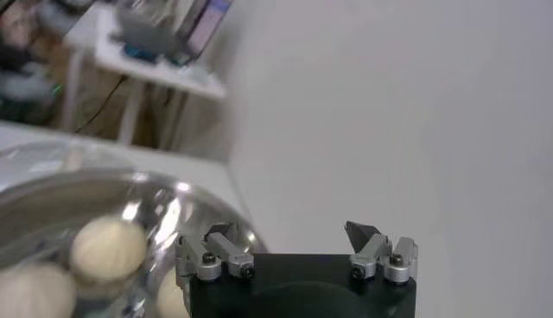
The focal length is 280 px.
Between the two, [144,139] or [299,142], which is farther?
[144,139]

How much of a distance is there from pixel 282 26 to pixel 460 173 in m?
0.635

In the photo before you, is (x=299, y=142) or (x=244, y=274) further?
(x=299, y=142)

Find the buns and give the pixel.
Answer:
(105,246)

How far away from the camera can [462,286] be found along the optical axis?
32.2 cm

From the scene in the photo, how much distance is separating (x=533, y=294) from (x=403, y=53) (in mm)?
352

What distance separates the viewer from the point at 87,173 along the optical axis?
1.101 ft

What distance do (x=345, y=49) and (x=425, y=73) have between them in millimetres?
198

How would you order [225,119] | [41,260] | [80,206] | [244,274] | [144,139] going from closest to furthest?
[244,274]
[41,260]
[80,206]
[225,119]
[144,139]

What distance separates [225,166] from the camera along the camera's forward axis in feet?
3.025

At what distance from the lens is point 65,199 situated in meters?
0.331

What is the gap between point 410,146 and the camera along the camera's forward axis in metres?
0.409

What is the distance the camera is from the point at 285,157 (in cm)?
67.0

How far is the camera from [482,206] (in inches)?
12.66

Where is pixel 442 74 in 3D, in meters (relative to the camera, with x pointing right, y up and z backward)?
(0.225, 0.118, -0.388)

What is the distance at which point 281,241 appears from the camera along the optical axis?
0.627m

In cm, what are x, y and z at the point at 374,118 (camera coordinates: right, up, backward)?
(15.9, 6.9, -47.4)

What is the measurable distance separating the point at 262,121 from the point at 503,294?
0.628 m
